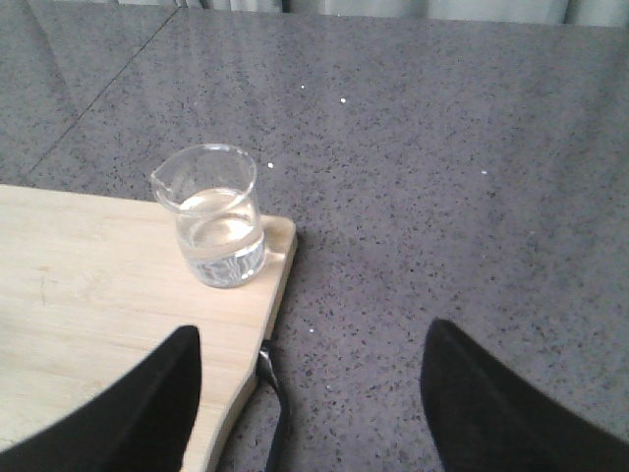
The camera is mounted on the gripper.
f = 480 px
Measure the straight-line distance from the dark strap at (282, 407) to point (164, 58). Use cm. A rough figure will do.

Estimated: 38 cm.

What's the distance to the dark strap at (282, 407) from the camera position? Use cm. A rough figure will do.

Roughly 22 cm from the viewpoint.

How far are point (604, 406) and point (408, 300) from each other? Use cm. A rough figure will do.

roughly 10 cm

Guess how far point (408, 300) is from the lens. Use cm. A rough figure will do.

The depth is 27 cm.

